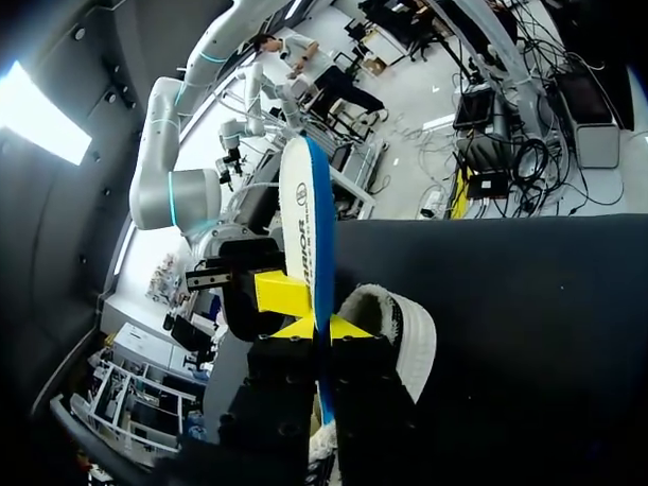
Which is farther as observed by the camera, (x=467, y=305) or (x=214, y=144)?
(x=214, y=144)

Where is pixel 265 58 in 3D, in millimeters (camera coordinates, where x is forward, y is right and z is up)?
(3715, -1340, 4191)

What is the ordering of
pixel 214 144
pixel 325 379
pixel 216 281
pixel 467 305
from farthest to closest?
pixel 214 144 > pixel 216 281 > pixel 467 305 > pixel 325 379

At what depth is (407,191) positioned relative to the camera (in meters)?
1.403

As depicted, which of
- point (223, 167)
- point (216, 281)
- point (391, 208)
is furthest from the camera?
point (223, 167)

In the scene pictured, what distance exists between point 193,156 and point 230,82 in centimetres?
197.8

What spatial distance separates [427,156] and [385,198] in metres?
0.445

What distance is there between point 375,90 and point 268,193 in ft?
9.651

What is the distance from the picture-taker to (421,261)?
184 mm

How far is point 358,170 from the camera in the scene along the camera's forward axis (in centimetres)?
168.2

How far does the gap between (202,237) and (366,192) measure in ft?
4.744

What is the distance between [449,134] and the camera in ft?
4.130

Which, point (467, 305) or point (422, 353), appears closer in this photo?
point (422, 353)

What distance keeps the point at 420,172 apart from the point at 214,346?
1.847m

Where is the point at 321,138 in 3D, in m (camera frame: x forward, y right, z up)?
(1.781, -0.018, 0.896)

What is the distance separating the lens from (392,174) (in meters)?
1.622

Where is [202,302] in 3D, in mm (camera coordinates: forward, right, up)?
(3778, -2352, -1178)

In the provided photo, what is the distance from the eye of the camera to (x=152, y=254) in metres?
3.580

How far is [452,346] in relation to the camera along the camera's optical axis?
0.127 metres

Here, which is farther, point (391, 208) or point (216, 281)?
point (391, 208)

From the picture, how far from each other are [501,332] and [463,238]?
0.271 feet

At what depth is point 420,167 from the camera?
138.7 cm

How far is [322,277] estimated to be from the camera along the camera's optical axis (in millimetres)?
110
